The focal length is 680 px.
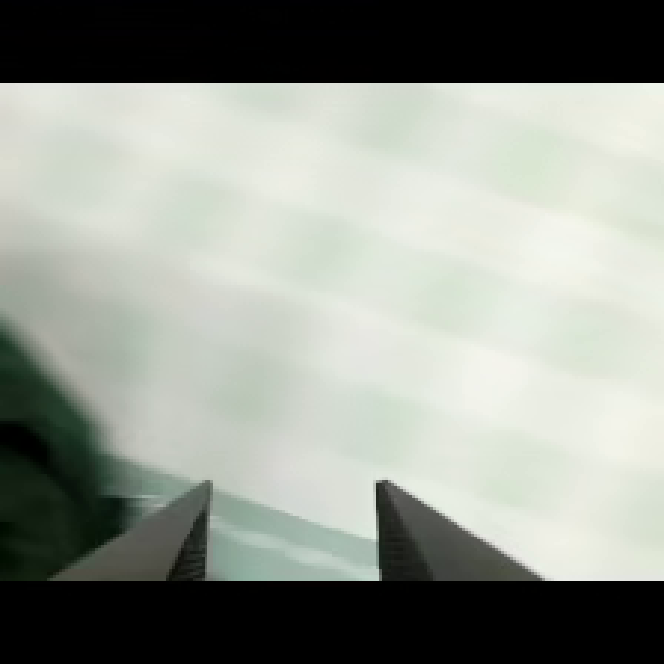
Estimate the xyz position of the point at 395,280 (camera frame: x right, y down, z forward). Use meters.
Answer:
(0.057, -0.047, 0.359)

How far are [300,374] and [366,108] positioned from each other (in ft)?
0.48

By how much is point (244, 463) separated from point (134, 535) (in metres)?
0.22

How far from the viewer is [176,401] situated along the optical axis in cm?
38.1

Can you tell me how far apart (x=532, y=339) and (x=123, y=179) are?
0.24 m

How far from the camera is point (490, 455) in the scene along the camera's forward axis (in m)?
0.35

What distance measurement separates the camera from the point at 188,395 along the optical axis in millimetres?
380

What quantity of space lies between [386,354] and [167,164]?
16.2 centimetres

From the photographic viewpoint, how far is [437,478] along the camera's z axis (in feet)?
1.18

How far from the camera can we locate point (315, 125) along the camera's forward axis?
14.43 inches

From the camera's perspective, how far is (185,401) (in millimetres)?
380

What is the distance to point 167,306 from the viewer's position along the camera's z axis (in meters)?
0.38

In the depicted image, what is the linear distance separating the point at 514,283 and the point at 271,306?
128 millimetres

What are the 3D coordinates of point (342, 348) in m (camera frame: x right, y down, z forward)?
(0.029, -0.011, 0.365)

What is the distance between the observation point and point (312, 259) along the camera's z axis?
0.37 metres

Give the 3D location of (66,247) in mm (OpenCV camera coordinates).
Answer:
(-128, -70, 391)

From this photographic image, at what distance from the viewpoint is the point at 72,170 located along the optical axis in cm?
39.1

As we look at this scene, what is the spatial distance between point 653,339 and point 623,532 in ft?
0.32
